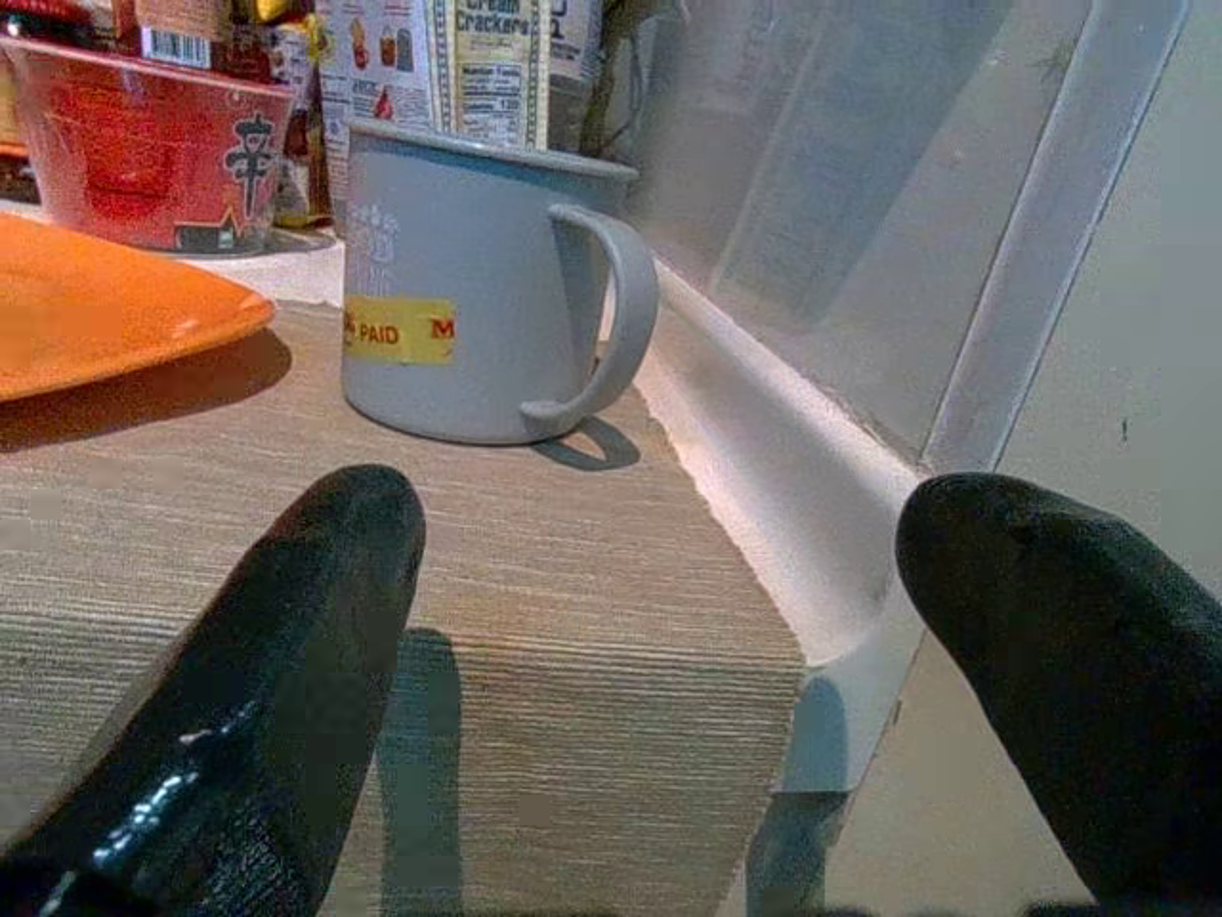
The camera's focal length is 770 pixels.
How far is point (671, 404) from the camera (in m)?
0.271
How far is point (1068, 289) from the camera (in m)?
0.135
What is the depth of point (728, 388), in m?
0.249
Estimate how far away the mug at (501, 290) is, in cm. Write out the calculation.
Actual span ≈ 7.9 cm
Edge pixels: (495, 441), (507, 147)
Span in pixels = √((507 − 495)² + (441 − 147)²) = 294 px
Distance from the camera = focal length × actual span ÷ span in pixels = 770 × 7.9 ÷ 294 = 20.7 cm
